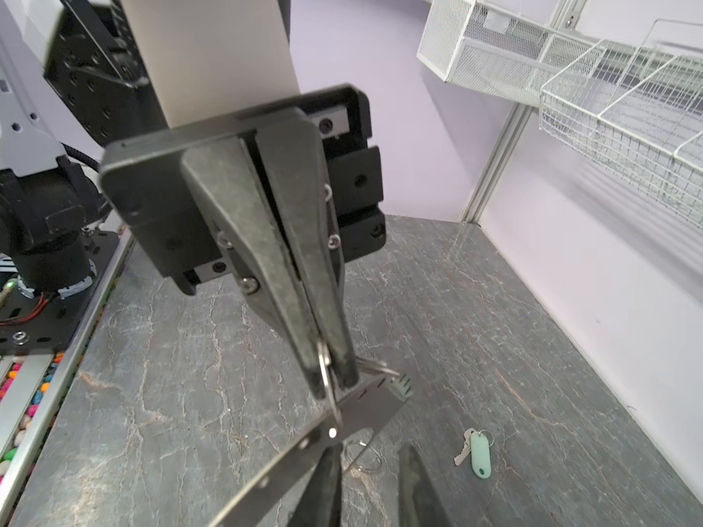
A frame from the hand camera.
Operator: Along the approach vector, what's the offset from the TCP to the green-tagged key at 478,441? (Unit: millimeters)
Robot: 209 mm ahead.
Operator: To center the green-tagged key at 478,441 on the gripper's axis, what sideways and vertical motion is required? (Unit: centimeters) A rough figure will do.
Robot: It's 13 cm to the right and 24 cm down.
